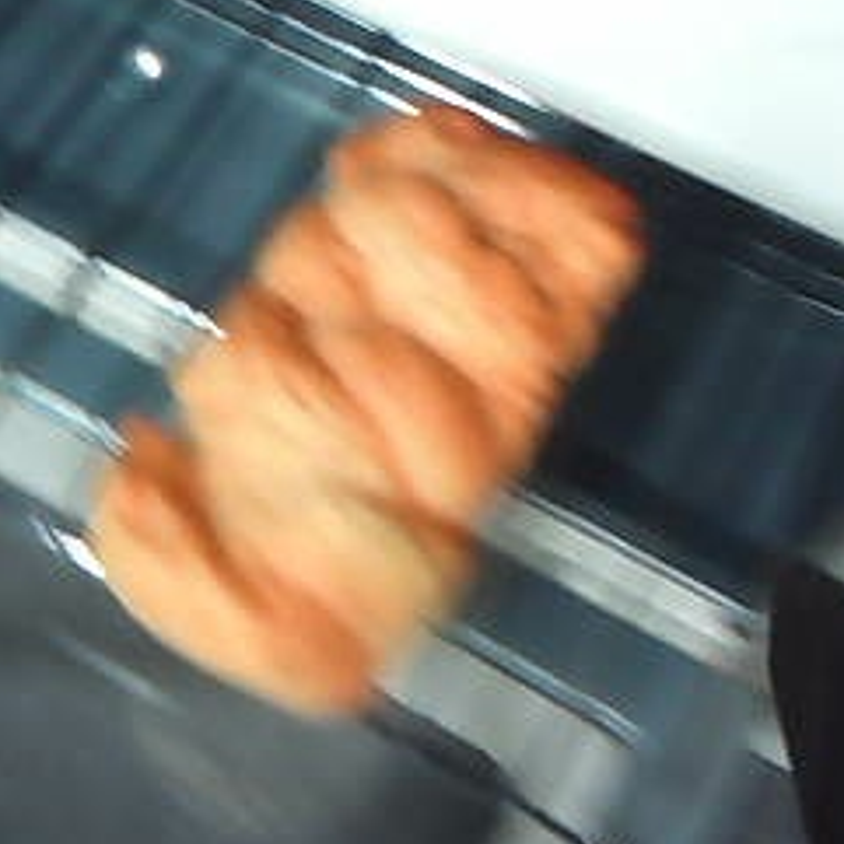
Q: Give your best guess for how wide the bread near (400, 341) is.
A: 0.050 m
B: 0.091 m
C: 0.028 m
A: A
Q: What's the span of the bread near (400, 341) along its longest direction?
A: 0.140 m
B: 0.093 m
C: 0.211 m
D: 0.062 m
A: B
